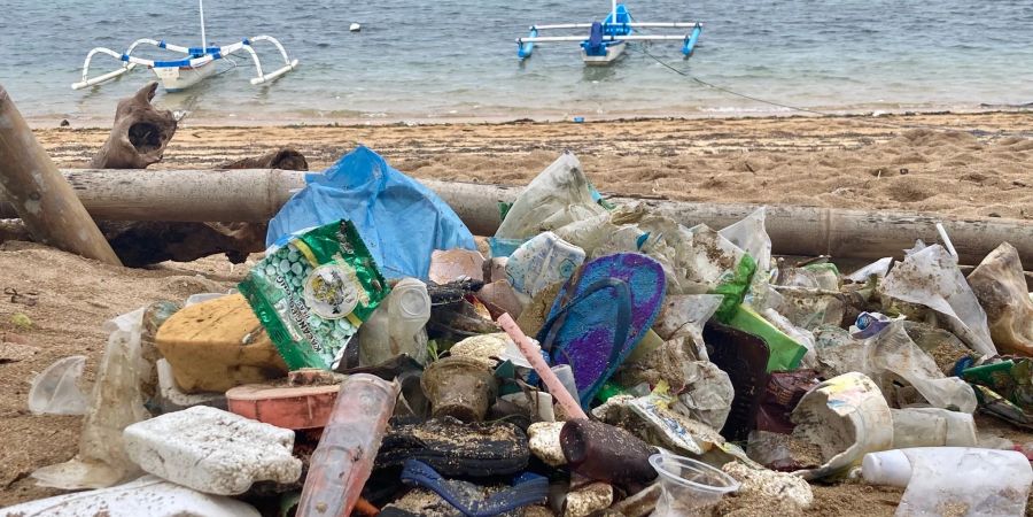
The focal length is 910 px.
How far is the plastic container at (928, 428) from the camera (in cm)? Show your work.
Edge pixels: (893, 428), (975, 426)
Actual span ≈ 22.2 cm
Apparent span = √((975 − 893)² + (428 − 426)²) = 82 px
Depth = focal length × actual span ÷ apparent span = 910 × 22.2 ÷ 82 = 246.4 cm
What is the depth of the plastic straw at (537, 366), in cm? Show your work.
Edge pixels: (502, 313), (581, 419)
Actual span ≈ 33.6 cm
Apparent span = √((581 − 502)² + (419 − 313)²) = 132 px
Depth = focal length × actual span ÷ apparent span = 910 × 33.6 ÷ 132 = 231.6 cm
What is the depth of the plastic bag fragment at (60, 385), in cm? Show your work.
Edge pixels: (69, 356), (69, 415)
Actual span ≈ 15.8 cm
Apparent span = 415 − 356 = 59 px
Depth = focal length × actual span ÷ apparent span = 910 × 15.8 ÷ 59 = 243.7 cm
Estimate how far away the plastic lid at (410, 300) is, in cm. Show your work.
Edge pixels: (388, 297), (430, 298)
Actual span ≈ 11.4 cm
Apparent span = √((430 − 388)² + (298 − 297)²) = 42 px
Depth = focal length × actual span ÷ apparent span = 910 × 11.4 ÷ 42 = 247.0 cm
